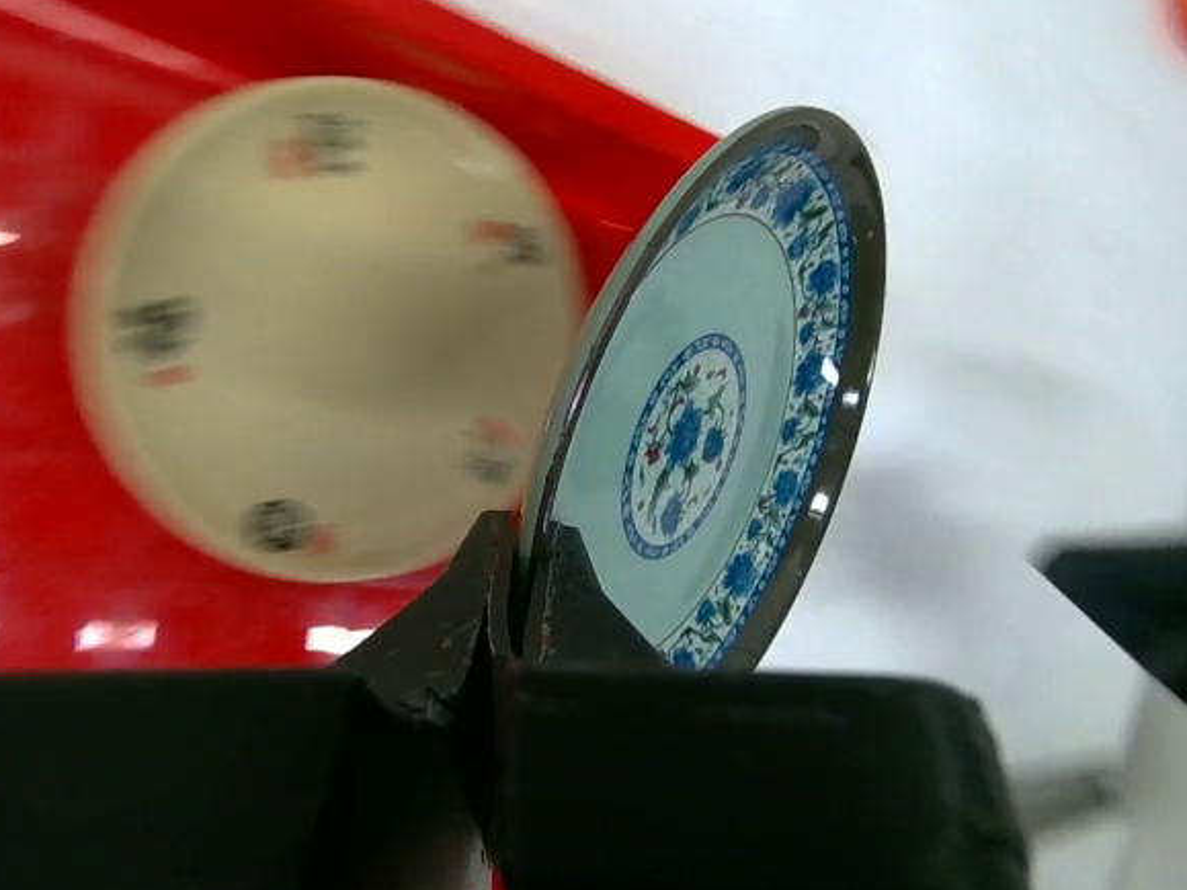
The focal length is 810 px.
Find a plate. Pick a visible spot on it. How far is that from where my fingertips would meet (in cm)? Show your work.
Where the fingertips would meet: pixel (531, 536), depth ≈ 14.9 cm
Plate: pixel (329, 310), depth ≈ 25.2 cm
Forward = object depth - fingertip depth = 25.2 - 14.9 = 10.3 cm
Right of the fingertips ≈ -6.8 cm
Down from the fingertips ≈ -5.9 cm
Straight-line distance = √(forward² + right² + down²) = √(10.3² + (-6.8)² + (-5.9)²) = 13.7 cm
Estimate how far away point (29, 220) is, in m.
0.231
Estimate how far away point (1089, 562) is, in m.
0.282
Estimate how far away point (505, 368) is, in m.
0.282
